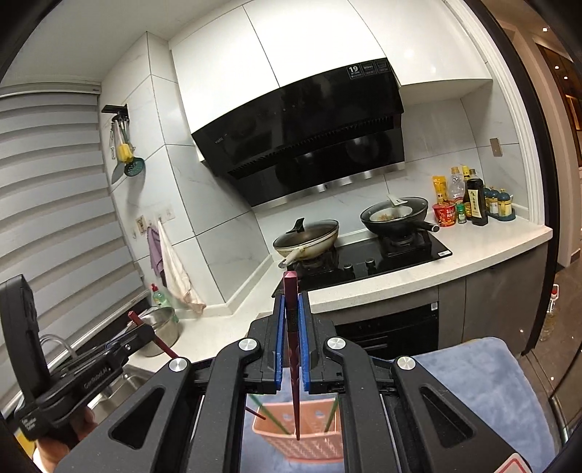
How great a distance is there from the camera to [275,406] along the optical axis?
0.304 meters

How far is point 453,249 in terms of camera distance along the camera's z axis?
0.735m

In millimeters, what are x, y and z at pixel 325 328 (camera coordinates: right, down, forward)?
(14, 35, 90)

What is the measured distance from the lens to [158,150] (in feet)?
2.457

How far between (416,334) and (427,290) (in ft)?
0.660

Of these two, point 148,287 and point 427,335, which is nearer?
point 427,335

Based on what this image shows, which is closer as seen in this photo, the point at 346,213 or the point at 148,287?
the point at 148,287

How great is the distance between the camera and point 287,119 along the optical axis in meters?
0.818

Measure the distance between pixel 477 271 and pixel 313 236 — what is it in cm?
69.9

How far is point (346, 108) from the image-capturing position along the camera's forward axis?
0.764 m

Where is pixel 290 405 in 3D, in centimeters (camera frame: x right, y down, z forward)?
(-0.3, 26.3, 30.0)

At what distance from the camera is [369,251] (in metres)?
1.037

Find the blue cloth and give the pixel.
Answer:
[484, 378]

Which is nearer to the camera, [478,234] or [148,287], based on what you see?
[478,234]

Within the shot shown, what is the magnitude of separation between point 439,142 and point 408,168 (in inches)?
10.41

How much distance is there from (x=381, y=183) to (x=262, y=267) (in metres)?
0.817

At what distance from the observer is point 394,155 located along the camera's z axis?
3.254 feet

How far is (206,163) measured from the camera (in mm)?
994
